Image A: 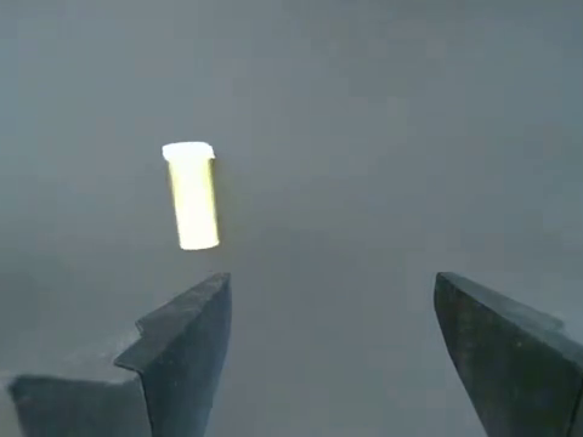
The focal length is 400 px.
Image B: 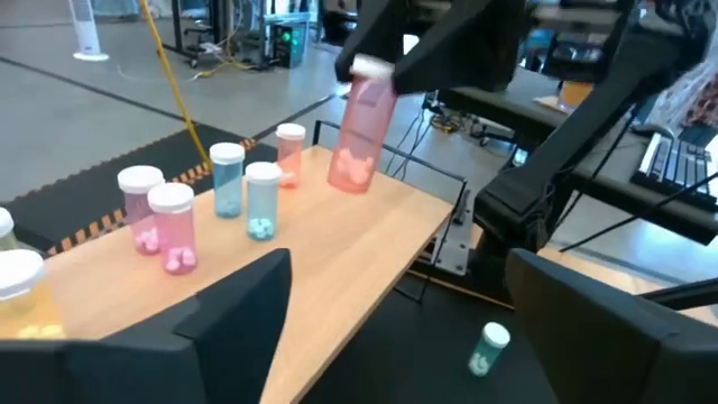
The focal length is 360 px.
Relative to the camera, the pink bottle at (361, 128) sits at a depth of 18.0 centimetres.
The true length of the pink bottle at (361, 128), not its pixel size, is 6.8 centimetres.
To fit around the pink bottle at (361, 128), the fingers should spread 2.3 centimetres.
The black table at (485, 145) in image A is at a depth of 26.7 centimetres.
